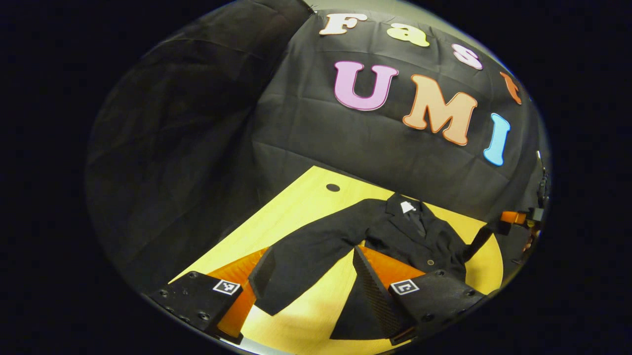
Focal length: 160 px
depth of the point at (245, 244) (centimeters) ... 28
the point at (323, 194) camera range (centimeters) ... 50
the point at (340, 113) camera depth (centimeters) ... 66
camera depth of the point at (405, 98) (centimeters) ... 49
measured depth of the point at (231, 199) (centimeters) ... 75
